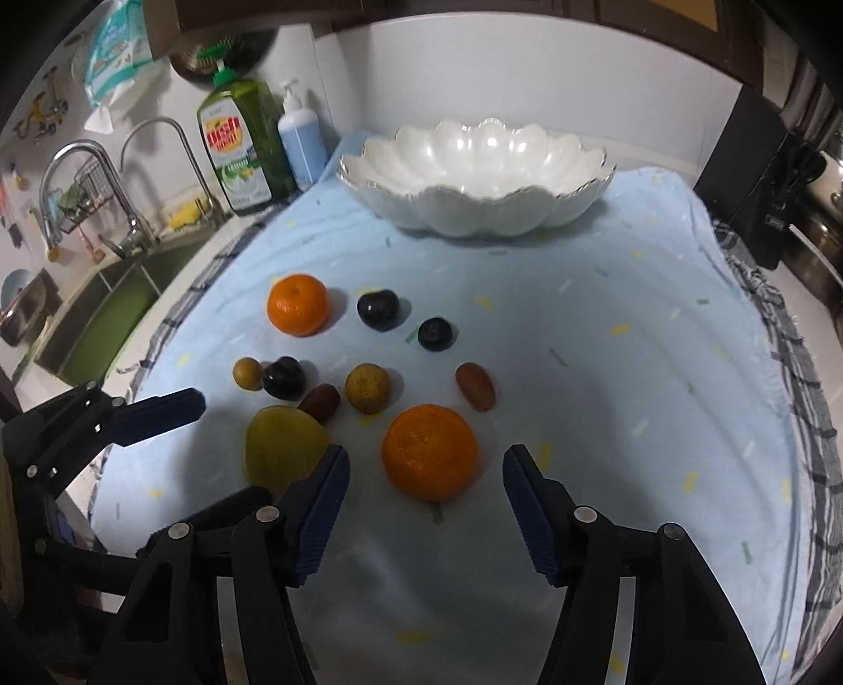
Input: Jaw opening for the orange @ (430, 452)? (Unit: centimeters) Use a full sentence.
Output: Width-wise, the orange @ (430, 452) comes in at 4.4 cm.
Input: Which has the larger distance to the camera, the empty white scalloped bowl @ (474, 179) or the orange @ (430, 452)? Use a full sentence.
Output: Between the empty white scalloped bowl @ (474, 179) and the orange @ (430, 452), the more distant from the lens is the empty white scalloped bowl.
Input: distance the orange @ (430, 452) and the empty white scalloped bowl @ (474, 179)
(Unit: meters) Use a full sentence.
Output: The straight-line distance between the orange @ (430, 452) and the empty white scalloped bowl @ (474, 179) is 0.349 m.
